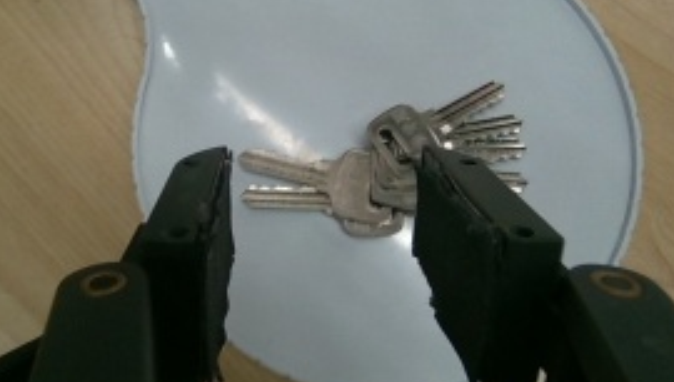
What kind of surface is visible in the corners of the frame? It's a light brown surface with a wood grain look.
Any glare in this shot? Yes, there are bright reflections on the pale glossy surface, mostly toward the upper left.
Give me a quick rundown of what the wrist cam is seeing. A bunch of silver metal keys is lying on a pale, curved-edge tray or mat. Two black gripper fingers reach in from the bottom of the frame, one on each side. Light wood shows around the edges.
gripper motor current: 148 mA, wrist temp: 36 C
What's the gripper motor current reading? 148 mA
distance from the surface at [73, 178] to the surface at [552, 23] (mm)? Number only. 179
